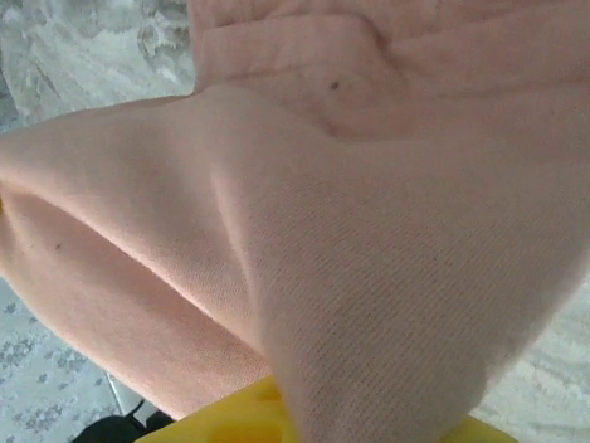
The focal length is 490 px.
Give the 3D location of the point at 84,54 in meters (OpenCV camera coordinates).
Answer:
(-0.177, -0.141, 0.416)

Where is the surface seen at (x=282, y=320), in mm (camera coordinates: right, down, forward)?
(-2, 16, 80)

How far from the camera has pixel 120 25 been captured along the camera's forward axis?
36.5 cm

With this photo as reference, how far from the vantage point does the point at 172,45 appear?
1.091ft

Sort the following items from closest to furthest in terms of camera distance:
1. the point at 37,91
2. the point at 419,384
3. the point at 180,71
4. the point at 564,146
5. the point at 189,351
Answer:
the point at 419,384
the point at 189,351
the point at 564,146
the point at 180,71
the point at 37,91

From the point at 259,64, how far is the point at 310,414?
0.221m

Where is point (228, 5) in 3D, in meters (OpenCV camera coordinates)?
(-0.037, -0.119, 0.269)

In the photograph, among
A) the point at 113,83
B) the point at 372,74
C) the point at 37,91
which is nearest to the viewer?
the point at 372,74

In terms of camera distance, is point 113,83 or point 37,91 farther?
point 37,91

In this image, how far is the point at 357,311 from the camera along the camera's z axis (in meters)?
0.073

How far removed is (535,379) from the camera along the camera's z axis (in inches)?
9.66

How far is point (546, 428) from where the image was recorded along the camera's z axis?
9.96 inches

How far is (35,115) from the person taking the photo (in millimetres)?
540

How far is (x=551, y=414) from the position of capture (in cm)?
24.7

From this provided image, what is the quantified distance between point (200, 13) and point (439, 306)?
0.266 metres

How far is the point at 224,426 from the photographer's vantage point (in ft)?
0.238

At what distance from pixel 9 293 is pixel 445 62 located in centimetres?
64.6

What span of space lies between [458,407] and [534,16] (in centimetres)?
15.9

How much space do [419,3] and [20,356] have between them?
68.7 cm

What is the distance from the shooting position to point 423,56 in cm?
20.4

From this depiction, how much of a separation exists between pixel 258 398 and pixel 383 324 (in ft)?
0.080

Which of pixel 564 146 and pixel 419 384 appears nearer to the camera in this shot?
pixel 419 384

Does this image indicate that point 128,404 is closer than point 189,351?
No
